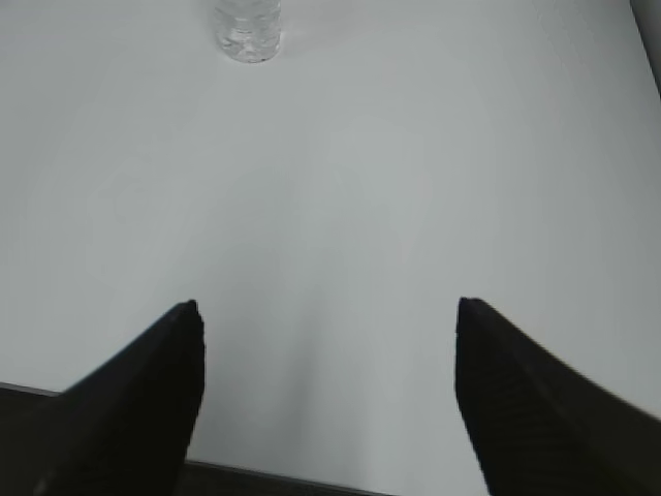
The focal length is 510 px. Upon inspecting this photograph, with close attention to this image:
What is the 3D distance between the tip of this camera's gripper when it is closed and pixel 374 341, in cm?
19.9

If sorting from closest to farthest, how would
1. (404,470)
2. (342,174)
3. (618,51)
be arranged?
(404,470) < (342,174) < (618,51)

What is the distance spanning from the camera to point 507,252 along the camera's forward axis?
365mm

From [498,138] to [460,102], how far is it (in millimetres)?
47

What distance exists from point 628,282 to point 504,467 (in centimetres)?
32.9

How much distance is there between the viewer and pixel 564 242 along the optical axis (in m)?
0.38

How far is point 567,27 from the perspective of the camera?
20.96 inches

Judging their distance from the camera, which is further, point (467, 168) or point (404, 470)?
point (467, 168)

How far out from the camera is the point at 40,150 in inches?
13.72

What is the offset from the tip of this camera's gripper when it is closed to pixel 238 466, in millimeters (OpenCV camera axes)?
(-48, 99, 146)

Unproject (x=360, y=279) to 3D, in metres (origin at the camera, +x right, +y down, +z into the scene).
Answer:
(0.019, 0.033, 0.334)

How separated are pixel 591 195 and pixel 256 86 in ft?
0.93

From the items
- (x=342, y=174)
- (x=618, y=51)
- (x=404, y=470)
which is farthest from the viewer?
(x=618, y=51)

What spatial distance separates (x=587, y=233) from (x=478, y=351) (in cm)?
32.7

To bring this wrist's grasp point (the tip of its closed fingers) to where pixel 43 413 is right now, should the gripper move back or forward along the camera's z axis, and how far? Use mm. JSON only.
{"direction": "back", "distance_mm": 45}

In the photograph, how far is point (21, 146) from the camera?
1.141 ft

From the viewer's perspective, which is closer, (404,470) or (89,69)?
(404,470)

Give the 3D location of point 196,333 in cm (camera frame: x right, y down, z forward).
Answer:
(-3.0, 2.3, 11.4)

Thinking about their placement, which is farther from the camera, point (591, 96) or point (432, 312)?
point (591, 96)

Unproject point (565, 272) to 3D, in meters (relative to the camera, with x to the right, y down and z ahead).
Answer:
(0.166, 0.031, 0.363)

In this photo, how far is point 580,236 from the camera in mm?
383

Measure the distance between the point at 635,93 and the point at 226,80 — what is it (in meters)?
0.38

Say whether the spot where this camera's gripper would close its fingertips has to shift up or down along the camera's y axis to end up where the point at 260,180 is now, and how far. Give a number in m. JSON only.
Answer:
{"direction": "up", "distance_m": 0.061}

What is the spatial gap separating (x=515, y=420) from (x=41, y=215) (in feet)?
1.05

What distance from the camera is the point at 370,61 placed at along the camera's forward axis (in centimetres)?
45.5

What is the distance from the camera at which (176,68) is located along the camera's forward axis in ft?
1.35

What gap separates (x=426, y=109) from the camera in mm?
432
